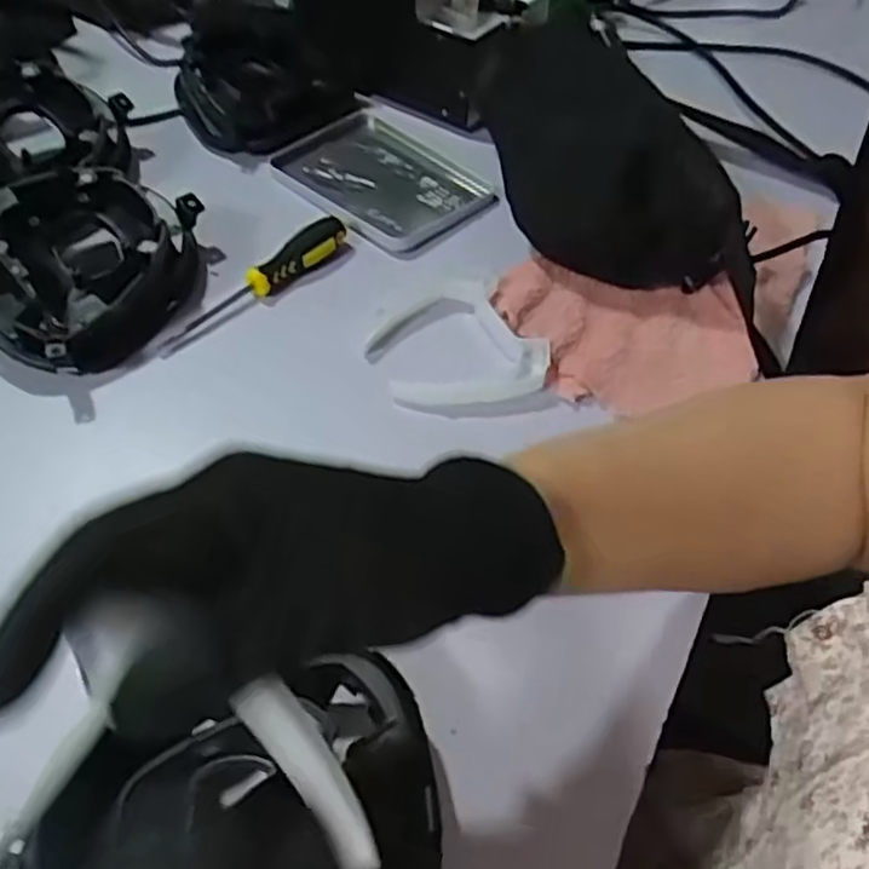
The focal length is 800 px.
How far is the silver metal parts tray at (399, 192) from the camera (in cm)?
61.6
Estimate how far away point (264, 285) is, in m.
0.515
